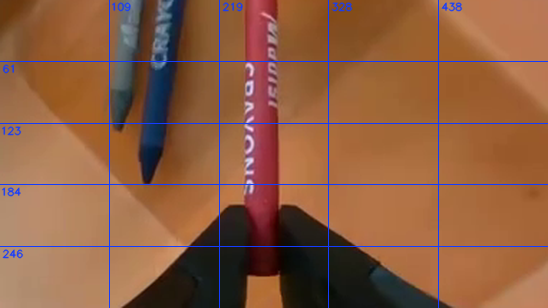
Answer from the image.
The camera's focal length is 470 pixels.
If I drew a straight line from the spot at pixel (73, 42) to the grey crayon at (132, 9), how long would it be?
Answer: roughly 28 mm
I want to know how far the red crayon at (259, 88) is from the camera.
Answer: roughly 100 mm
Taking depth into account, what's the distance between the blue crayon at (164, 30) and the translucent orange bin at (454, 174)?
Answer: roughly 94 mm
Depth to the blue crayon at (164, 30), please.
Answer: roughly 136 mm
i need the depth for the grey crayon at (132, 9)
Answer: roughly 137 mm
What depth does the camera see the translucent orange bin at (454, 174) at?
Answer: roughly 139 mm
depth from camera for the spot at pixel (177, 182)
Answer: roughly 154 mm
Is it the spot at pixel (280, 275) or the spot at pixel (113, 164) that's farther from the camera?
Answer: the spot at pixel (113, 164)
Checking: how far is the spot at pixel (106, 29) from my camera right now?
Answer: roughly 147 mm
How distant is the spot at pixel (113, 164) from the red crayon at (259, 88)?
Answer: roughly 78 mm
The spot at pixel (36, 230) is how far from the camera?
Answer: roughly 167 mm
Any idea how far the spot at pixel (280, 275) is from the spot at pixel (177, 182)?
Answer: roughly 69 mm
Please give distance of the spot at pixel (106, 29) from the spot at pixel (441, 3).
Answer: roughly 101 mm
